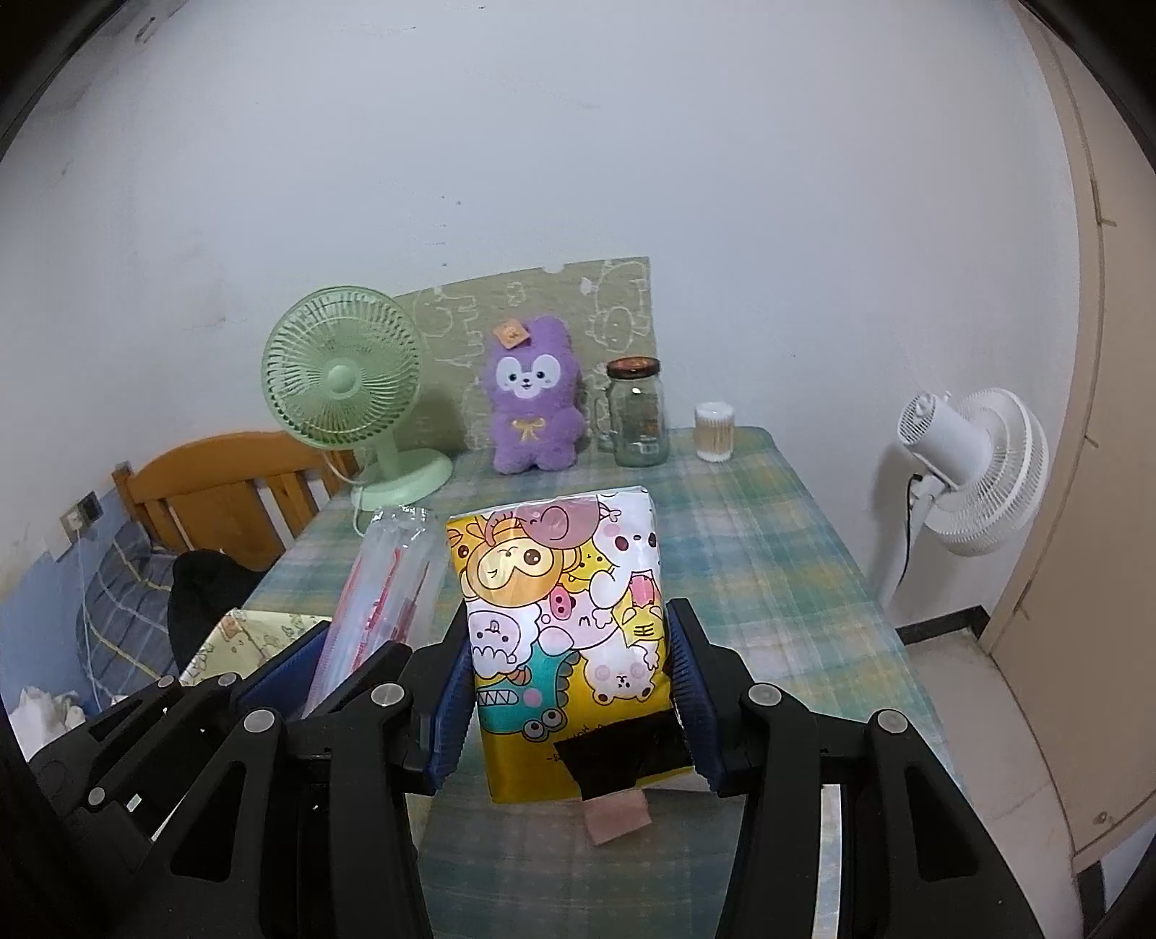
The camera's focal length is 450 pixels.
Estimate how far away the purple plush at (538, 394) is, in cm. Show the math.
Physical size ≈ 12.1 cm
Edges: (491, 401), (575, 389)
Size in pixels = √((575 − 491)² + (401 − 389)²) = 85 px
Distance = focal length × physical size / size in pixels = 450 × 12.1 / 85 = 64.1 cm
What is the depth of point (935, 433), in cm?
48.3
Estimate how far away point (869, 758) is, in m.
0.056
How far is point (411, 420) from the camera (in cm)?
72.8
